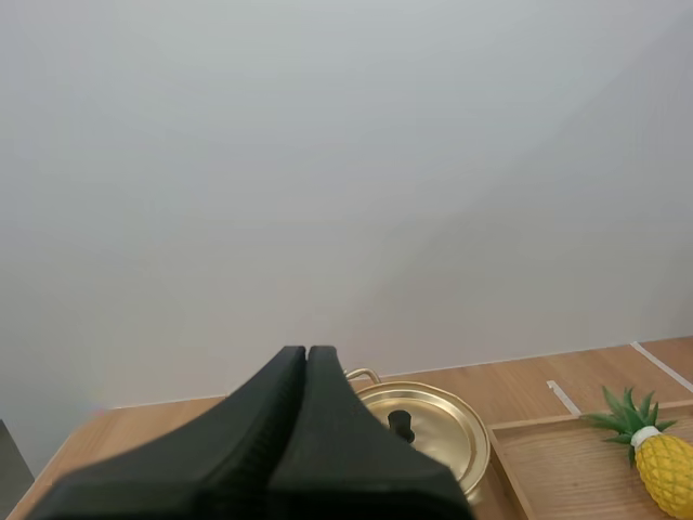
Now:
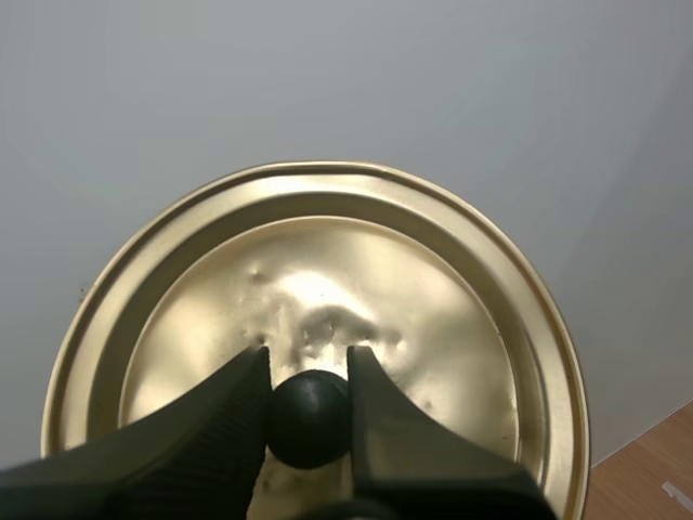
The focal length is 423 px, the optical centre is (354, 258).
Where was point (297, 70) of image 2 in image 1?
out of view
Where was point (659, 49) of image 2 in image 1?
out of view
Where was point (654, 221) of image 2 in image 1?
[624, 133]
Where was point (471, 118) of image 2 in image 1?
out of view
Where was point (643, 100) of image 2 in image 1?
[650, 19]
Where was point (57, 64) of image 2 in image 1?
out of view
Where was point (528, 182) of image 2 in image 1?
[532, 40]
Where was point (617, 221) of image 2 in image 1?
[593, 115]
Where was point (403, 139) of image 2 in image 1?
out of view
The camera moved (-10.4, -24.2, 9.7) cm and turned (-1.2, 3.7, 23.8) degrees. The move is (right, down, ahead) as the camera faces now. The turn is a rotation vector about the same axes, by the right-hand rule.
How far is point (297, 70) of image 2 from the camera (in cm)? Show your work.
Match in image 1: out of view, so can't triangulate
Depth by eye ≈ 33.0 cm
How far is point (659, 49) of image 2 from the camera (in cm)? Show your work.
Match in image 1: out of view, so can't triangulate
Depth by eye ≈ 38.6 cm
